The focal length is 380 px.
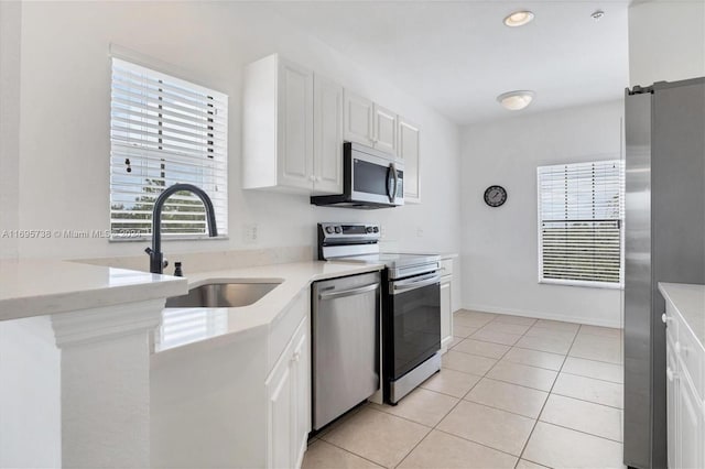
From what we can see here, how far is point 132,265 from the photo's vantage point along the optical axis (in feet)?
5.86

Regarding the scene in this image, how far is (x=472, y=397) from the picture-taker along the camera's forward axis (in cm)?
253

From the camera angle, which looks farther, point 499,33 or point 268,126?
point 499,33

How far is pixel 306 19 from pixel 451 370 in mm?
2867

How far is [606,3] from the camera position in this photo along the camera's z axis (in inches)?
96.4

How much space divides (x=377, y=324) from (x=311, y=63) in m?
1.99

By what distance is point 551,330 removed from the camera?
4.20 m

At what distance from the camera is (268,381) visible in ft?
3.62

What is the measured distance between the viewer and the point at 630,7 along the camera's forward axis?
2.46 m

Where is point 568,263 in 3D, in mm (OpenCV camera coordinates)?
(2682, 362, 4660)

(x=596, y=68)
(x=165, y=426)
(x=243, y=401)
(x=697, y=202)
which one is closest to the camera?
(x=165, y=426)

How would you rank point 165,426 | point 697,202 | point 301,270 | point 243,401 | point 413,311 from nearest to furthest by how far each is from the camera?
point 165,426 → point 243,401 → point 697,202 → point 301,270 → point 413,311

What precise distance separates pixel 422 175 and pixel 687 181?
287 centimetres

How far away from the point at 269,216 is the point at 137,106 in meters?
0.98

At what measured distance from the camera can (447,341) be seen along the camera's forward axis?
11.2ft

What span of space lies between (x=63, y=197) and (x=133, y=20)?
93cm

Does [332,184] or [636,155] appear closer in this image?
[636,155]

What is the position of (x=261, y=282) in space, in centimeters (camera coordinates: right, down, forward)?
(-46, 24, 190)

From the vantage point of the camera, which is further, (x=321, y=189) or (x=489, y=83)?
(x=489, y=83)

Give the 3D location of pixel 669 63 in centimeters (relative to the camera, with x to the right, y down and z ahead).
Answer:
(192, -104, 228)

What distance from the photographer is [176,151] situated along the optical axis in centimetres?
204

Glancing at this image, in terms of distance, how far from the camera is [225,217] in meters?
2.24

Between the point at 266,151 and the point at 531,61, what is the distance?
2557mm
